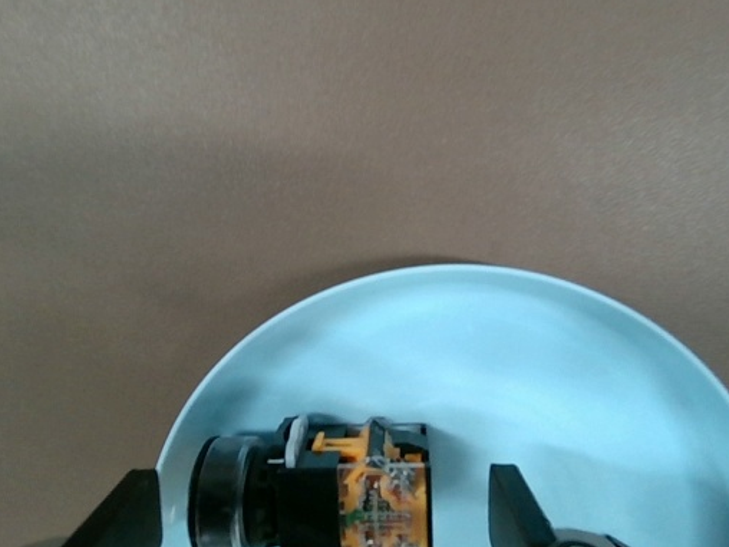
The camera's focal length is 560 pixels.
Query: What is the current distance between the fingertips and the light blue plate at 525,369? No need to be exact. Spell it out.
Result: Seven centimetres.
